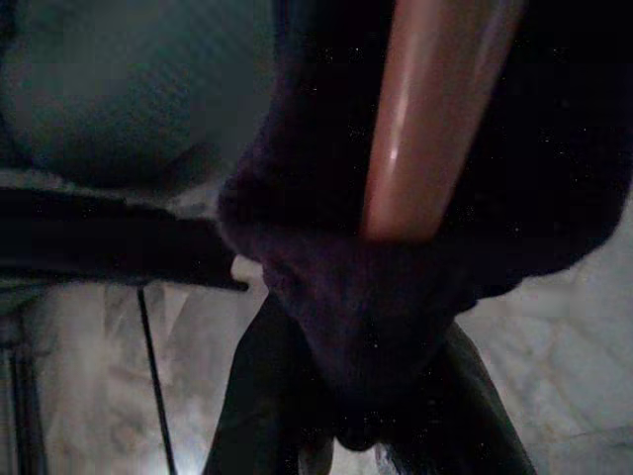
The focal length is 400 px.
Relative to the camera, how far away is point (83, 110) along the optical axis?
486mm

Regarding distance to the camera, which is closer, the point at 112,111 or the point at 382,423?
the point at 382,423

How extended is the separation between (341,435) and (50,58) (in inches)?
22.37

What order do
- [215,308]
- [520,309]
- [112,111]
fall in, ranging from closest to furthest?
1. [112,111]
2. [520,309]
3. [215,308]

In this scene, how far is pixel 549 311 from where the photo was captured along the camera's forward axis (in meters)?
0.576

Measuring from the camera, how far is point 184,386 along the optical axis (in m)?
0.904

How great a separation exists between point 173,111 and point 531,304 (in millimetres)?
566

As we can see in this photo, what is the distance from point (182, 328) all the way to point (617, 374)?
31.93 inches

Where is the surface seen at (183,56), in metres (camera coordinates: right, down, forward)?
(-0.149, -0.197, 0.430)

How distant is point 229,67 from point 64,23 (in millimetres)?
192

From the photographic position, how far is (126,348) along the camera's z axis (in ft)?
3.282

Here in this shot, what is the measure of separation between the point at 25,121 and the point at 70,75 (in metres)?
0.114

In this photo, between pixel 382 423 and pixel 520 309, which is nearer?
pixel 382 423

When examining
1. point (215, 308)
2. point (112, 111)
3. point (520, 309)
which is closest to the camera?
point (112, 111)

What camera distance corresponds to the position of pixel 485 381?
0.064 metres

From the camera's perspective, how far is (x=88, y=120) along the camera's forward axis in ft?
1.629

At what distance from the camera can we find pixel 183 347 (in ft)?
2.987

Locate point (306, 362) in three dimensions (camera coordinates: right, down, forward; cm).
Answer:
(-0.2, 1.9, 6.1)

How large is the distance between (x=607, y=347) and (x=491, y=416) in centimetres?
61.6

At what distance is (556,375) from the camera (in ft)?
1.862

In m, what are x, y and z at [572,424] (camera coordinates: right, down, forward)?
(0.351, 0.260, 0.554)

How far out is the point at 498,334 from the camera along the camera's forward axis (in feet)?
1.999

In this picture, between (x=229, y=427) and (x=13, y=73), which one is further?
(x=13, y=73)
